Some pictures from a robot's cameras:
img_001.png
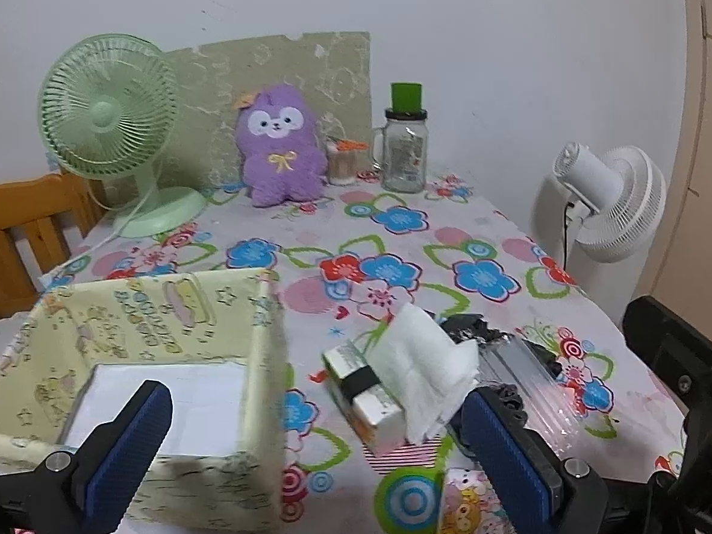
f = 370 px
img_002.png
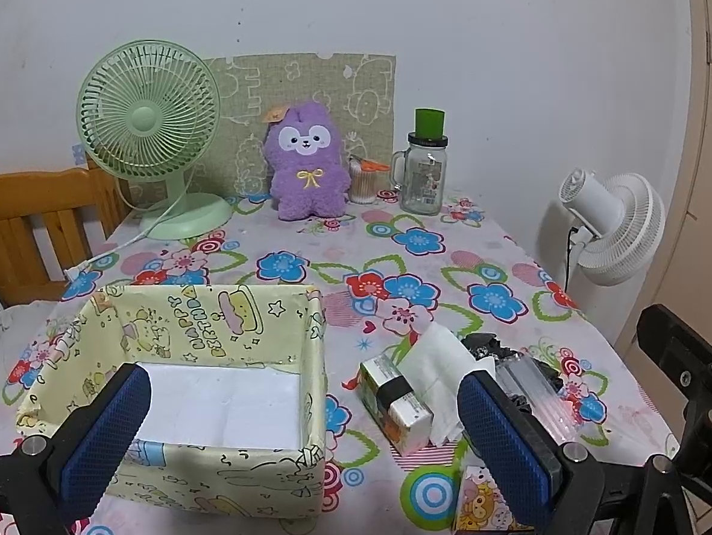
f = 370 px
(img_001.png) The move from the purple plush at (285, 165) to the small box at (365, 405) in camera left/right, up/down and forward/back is 77 millimeters to the right, 260 millimeters down and 354 millimeters back.
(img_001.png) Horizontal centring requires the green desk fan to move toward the right.
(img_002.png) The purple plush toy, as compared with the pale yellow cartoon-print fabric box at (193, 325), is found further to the right in the image.
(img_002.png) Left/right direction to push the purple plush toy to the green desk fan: left.
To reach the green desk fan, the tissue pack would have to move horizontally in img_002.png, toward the left.
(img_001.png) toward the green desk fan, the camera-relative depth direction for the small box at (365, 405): farther
